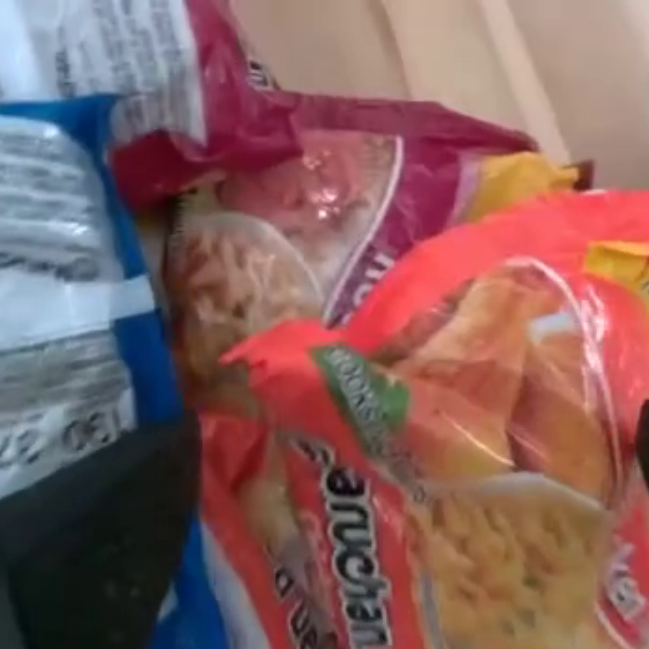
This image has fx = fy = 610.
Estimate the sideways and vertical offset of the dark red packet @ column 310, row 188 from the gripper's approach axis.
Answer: Shift 2.2 centimeters left and 4.0 centimeters up.
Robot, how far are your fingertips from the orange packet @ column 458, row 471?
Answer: Close to 0.8 centimeters.
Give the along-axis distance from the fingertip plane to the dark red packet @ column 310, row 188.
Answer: Around 4.3 centimeters to go.
